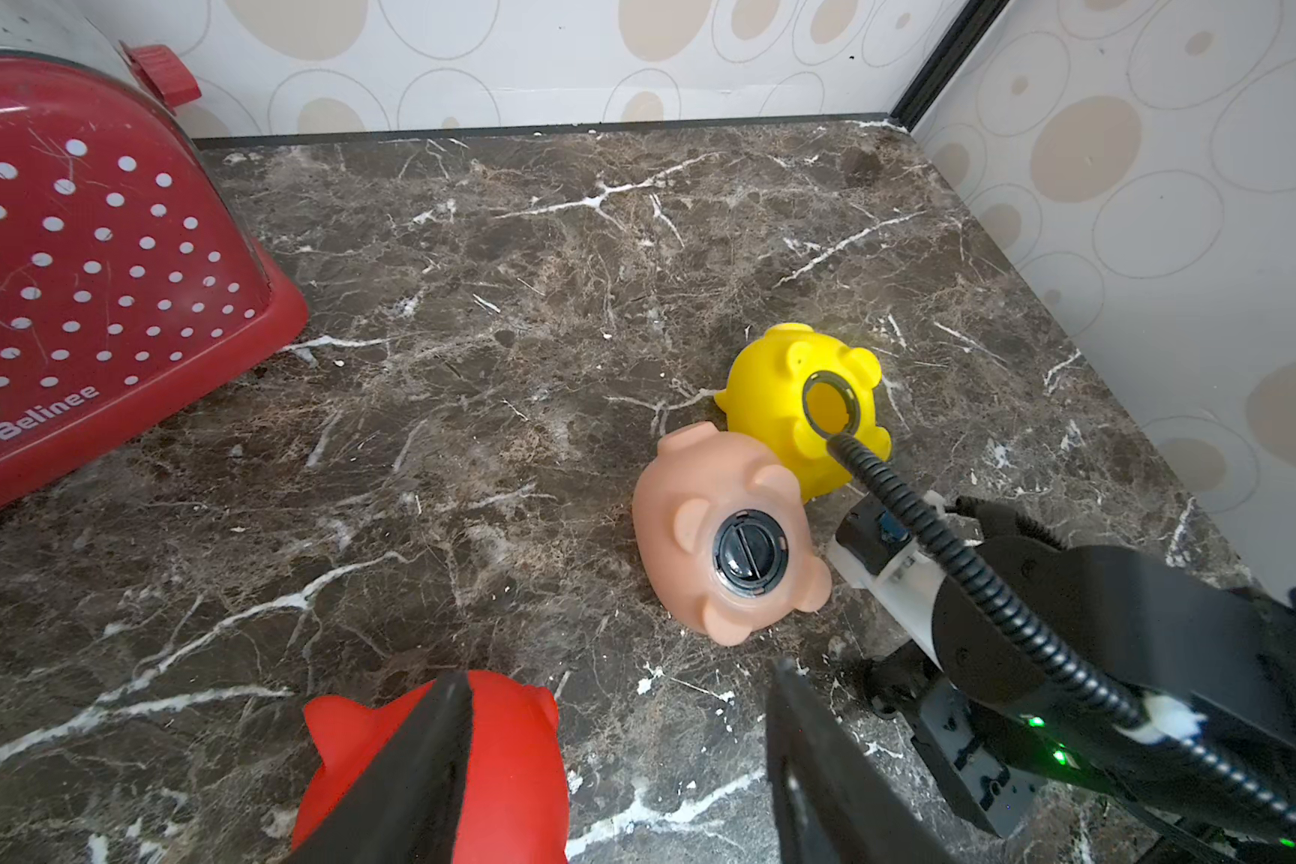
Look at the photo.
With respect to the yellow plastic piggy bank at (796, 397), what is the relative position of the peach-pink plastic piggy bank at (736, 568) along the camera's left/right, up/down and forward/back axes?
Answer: left: 0.051 m / down: 0.090 m / back: 0.052 m
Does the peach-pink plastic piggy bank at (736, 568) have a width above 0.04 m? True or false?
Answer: true
